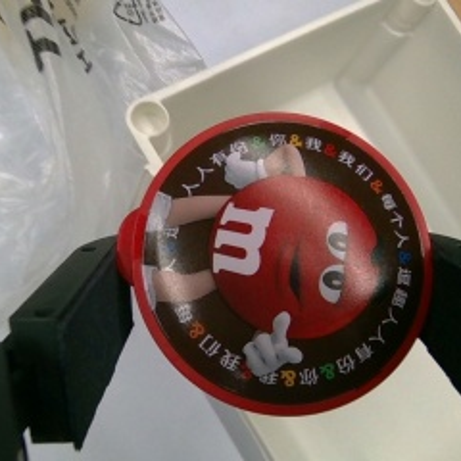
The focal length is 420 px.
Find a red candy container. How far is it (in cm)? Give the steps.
Pixel: (281, 264)
Endpoints: (213, 127), (349, 400)
Size in pixels = sqrt((349 - 213)^2 + (400 - 127)^2) = 305 px
Actual size: about 6.1 cm
Depth = focal length * actual size / size in pixels = 420 * 6.1 / 305 = 8.4 cm
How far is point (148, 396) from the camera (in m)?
0.24
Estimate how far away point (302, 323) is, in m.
0.08
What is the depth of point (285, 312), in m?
0.08
